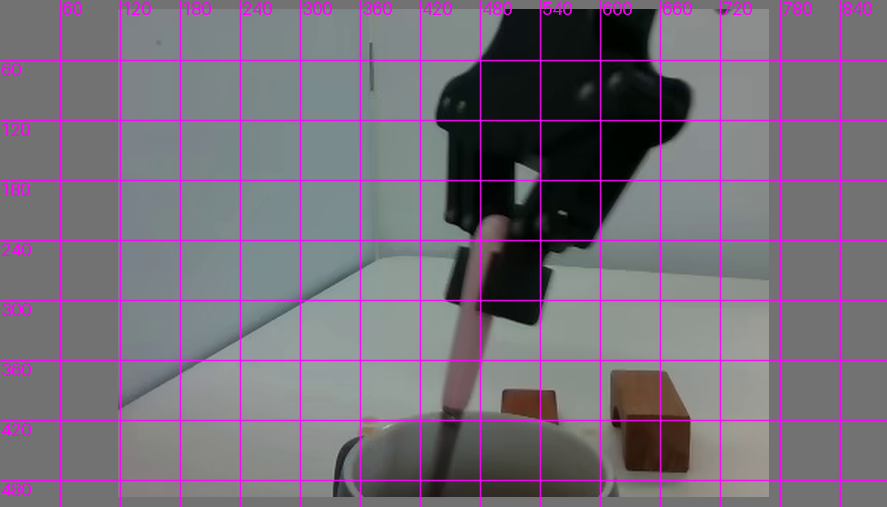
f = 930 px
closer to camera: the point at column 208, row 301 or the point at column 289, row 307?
the point at column 208, row 301
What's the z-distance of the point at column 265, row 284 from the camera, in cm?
71.9 centimetres
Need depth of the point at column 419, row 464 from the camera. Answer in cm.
30.6 centimetres
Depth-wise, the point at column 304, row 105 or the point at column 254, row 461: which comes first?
the point at column 254, row 461
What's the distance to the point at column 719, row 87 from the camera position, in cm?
80.9 centimetres
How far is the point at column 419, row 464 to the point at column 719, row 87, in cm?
59.5 centimetres
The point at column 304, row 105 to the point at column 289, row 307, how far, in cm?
16.7 centimetres
